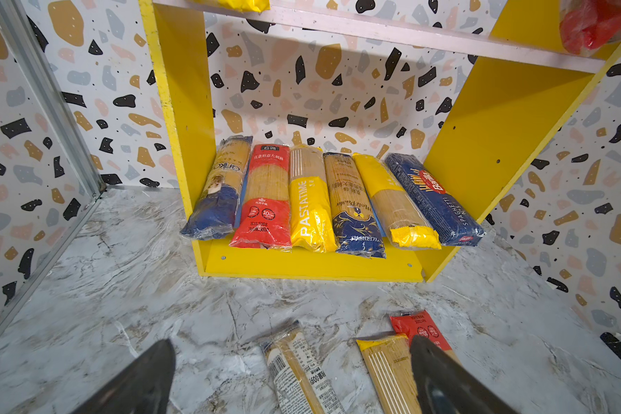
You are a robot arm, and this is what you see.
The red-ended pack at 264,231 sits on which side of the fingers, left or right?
Easy: left.

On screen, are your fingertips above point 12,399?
Yes.

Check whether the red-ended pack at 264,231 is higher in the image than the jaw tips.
Yes.

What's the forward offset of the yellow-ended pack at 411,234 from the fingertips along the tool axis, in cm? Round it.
26 centimeters ahead.

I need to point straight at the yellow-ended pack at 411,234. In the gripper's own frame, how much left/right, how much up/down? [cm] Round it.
To center the yellow-ended pack at 411,234 on the tool axis, the gripper moves 19 centimeters to the right and 10 centimeters down.

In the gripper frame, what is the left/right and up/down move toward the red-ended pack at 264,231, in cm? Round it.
Aligning the claw with the red-ended pack at 264,231 in the gripper frame takes 4 centimeters to the left and 8 centimeters down.

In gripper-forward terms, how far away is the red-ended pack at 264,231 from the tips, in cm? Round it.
It's 23 centimeters.

